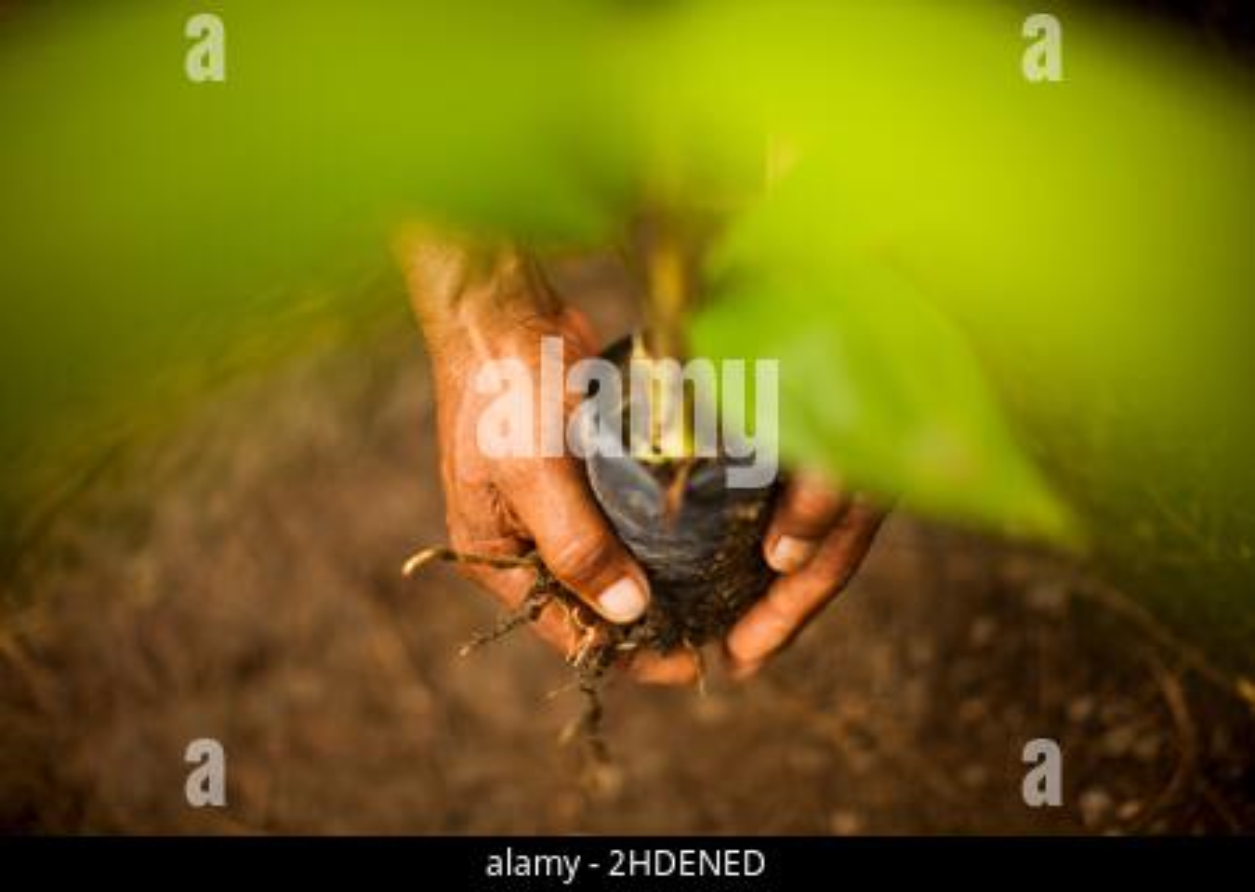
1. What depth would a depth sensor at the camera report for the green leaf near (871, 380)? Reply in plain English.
It's roughly 18 in from the lens.
